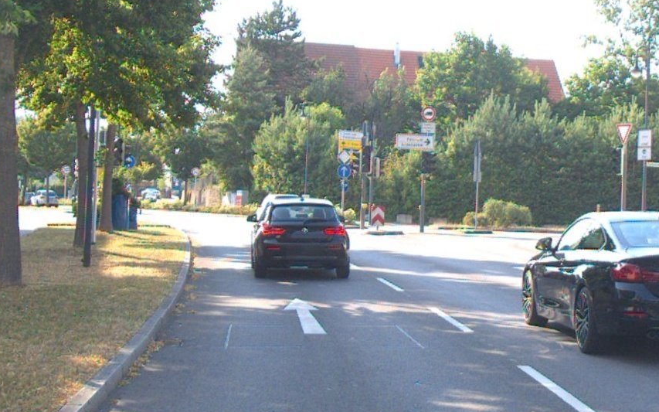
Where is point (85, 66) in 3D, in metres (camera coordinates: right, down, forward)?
(-4.20, -2.30, 21.65)

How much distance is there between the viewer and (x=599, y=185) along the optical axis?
224 ft

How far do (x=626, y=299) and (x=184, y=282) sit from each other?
10179 millimetres

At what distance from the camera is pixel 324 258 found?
73.6ft

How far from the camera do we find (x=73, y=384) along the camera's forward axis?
932cm

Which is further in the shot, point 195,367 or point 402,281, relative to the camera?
point 402,281

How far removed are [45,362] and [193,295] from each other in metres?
8.61

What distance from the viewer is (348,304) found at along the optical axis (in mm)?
17965

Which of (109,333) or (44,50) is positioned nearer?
(109,333)

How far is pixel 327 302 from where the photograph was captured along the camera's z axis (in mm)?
18263

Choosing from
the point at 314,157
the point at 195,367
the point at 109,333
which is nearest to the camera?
the point at 195,367

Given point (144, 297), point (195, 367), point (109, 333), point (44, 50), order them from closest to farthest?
1. point (195, 367)
2. point (109, 333)
3. point (144, 297)
4. point (44, 50)

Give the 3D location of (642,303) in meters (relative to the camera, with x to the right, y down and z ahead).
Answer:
(2.86, 0.85, 11.32)

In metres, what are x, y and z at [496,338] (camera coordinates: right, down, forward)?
(1.84, 1.40, 13.72)

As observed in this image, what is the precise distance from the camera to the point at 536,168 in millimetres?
69748

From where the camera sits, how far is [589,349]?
12.7 m

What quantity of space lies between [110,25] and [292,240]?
5.41 metres

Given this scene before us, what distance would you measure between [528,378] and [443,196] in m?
62.3

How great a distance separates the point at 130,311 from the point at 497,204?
46.9m

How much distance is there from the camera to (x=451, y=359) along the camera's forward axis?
12.0m

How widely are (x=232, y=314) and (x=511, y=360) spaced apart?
5.21 meters

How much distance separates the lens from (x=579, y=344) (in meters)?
13.2
